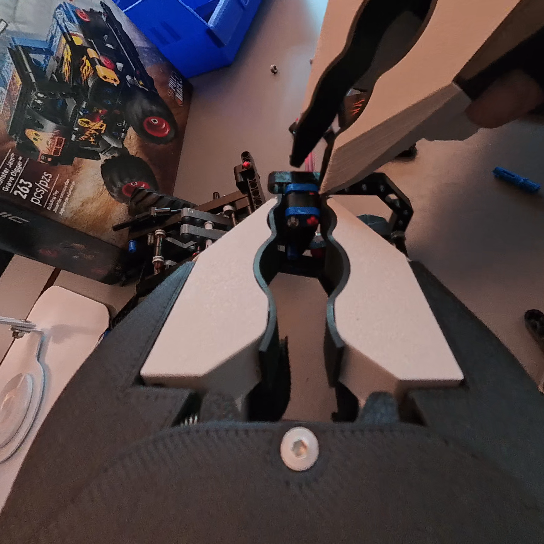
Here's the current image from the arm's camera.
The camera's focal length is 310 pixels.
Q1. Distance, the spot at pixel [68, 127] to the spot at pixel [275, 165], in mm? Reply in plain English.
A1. Straight line: 166mm.

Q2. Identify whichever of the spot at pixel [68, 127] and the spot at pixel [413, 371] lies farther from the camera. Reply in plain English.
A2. That would be the spot at pixel [68, 127].

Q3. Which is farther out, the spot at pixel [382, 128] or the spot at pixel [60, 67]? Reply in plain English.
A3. It's the spot at pixel [60, 67].

